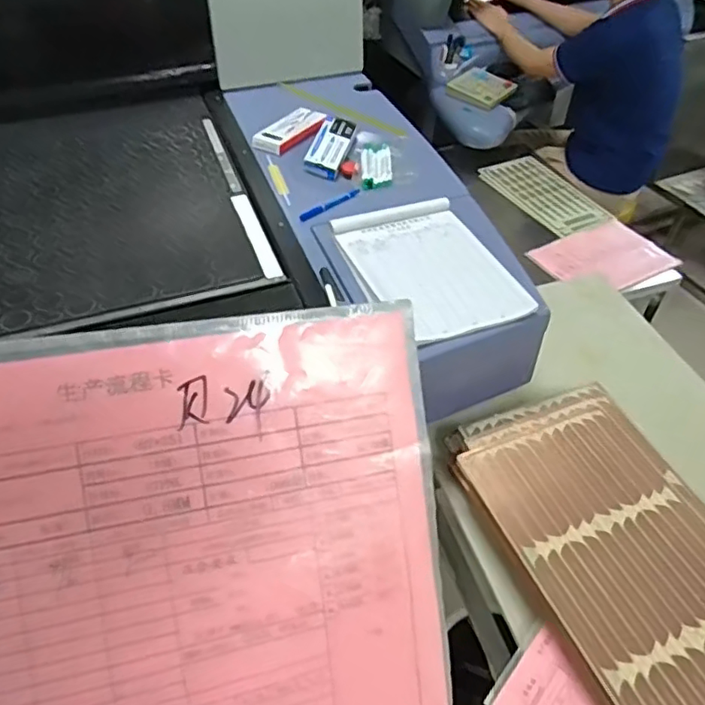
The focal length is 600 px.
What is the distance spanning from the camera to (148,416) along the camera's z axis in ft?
0.69

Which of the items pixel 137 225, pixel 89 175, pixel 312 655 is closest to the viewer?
pixel 312 655

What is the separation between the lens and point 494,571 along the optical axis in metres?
0.84

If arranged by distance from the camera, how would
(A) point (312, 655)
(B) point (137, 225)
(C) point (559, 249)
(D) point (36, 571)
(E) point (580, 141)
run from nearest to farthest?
(D) point (36, 571), (A) point (312, 655), (B) point (137, 225), (C) point (559, 249), (E) point (580, 141)

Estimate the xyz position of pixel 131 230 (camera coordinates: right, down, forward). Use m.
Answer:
(-0.375, -0.208, 1.022)

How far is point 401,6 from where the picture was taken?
218.6 cm

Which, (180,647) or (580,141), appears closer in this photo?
(180,647)

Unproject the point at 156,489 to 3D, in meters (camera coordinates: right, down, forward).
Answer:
(-0.068, 0.048, 0.210)

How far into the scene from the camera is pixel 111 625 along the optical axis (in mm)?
205

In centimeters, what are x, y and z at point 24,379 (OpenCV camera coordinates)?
(-10.8, 0.9, 19.8)

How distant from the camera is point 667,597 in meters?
0.74

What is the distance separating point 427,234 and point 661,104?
1.23m

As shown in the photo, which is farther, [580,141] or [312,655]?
[580,141]

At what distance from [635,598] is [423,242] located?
598mm

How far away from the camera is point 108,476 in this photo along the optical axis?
0.675 ft

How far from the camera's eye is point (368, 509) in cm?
22.8

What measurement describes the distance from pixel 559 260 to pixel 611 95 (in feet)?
2.27

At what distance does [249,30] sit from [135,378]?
1.46 meters

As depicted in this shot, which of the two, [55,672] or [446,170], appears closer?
[55,672]

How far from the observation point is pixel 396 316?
0.23 meters

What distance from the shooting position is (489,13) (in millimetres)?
2026

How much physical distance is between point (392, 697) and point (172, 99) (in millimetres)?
1499

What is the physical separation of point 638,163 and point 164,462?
2.02 meters
